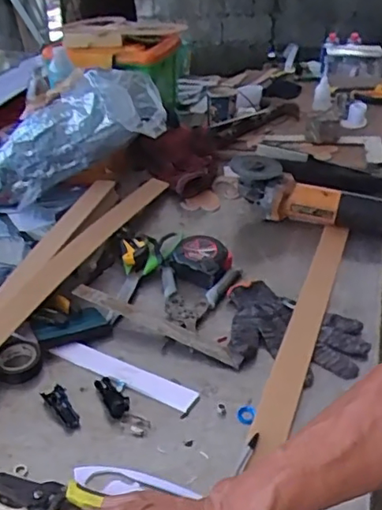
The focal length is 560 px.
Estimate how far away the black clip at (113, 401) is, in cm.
65.8
